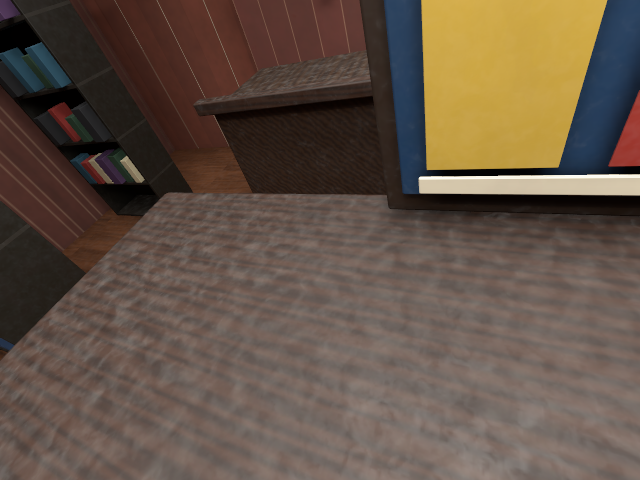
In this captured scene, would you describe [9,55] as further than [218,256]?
Yes

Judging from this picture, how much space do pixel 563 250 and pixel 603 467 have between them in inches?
16.59

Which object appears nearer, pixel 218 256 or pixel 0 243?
pixel 218 256

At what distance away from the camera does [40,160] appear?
10.330 ft

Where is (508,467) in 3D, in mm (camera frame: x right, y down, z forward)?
(285, 343, 488)

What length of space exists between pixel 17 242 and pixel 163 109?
3.00 m

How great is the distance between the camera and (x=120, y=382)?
0.77m

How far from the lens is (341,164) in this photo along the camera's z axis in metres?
2.00

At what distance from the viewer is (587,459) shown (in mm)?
472

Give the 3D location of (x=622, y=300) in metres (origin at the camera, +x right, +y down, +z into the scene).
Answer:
(0.576, 0.115, 0.615)

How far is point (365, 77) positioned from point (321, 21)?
1.30m

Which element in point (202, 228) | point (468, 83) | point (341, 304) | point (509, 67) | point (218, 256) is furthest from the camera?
point (202, 228)

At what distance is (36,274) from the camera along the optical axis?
174.3 cm

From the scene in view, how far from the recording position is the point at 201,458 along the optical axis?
60.7cm

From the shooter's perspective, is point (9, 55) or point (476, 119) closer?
point (476, 119)

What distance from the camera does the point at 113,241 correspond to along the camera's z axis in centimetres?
325.9

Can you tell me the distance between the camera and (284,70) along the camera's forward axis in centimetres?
226.0

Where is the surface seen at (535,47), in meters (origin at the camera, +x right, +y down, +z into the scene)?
(0.358, -0.320, 0.537)

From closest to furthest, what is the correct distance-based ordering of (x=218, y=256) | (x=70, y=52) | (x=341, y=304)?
(x=341, y=304) < (x=218, y=256) < (x=70, y=52)

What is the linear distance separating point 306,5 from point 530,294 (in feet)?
8.61

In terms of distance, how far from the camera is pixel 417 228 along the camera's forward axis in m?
0.88

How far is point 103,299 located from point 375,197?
2.975 feet

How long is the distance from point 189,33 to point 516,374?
3.92m
